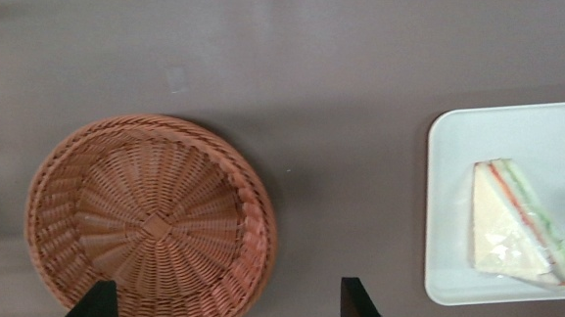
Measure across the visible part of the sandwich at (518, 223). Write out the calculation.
Real size ≈ 14.6 cm
Endpoints: (518, 167), (518, 279)
Apparent size = 279 - 167 = 112 px
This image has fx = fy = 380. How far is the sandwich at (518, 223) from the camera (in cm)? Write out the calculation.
Depth = focal length × real size / apparent size = 380 × 14.6 / 112 = 49.5 cm
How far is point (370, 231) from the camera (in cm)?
49.8
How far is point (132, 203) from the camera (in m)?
0.48
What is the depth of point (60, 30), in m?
0.45
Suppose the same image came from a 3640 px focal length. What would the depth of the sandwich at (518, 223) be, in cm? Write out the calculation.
Depth = focal length × real size / apparent size = 3640 × 14.6 / 112 = 474.5 cm
